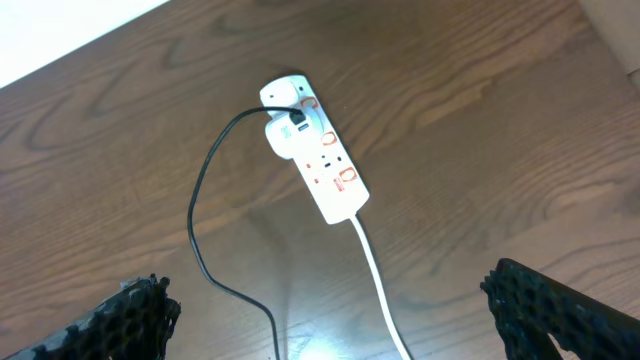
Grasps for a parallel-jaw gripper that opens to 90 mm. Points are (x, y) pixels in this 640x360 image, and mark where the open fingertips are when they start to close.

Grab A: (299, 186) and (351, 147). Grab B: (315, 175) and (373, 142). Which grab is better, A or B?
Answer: A

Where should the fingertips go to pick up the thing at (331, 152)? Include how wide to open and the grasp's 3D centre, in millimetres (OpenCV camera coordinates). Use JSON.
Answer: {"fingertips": [[295, 180], [354, 150]], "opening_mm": 89, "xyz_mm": [11, -17, 439]}

